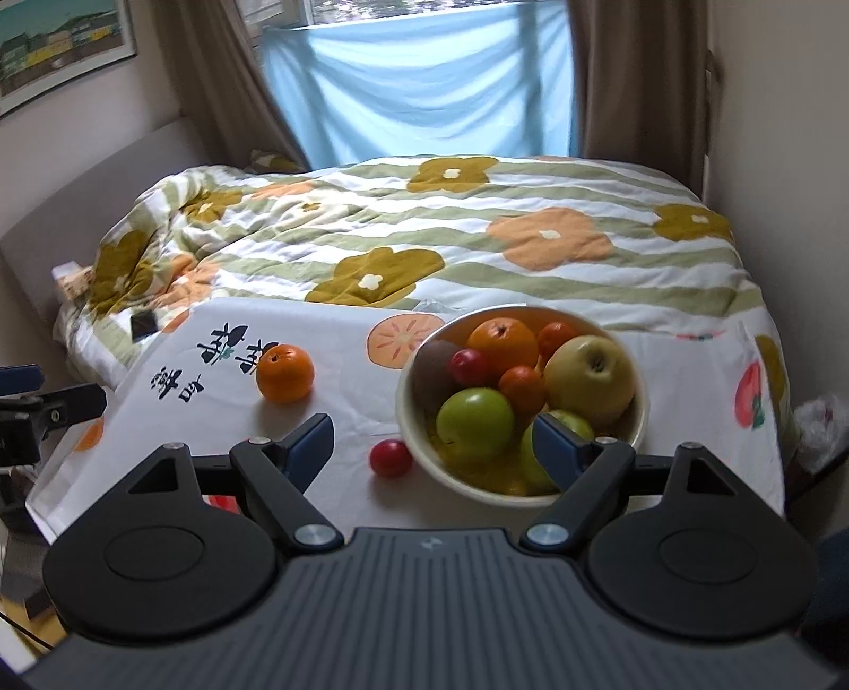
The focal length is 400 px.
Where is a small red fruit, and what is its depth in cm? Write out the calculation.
Pixel: (391, 458)
Opposite edges: (379, 441), (400, 477)
Span in the image = √((400 - 379)² + (477 - 441)²) = 42 px
True span ≈ 3.2 cm
Distance from the camera = focal length × true span / span in the image = 400 × 3.2 / 42 = 30.5 cm
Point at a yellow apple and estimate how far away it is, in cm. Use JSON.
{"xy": [589, 380], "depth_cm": 26.2}
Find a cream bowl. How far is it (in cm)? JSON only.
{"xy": [425, 457], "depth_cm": 26.5}
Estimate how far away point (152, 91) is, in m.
1.210
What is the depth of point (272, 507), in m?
0.064
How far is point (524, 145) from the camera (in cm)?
146.7
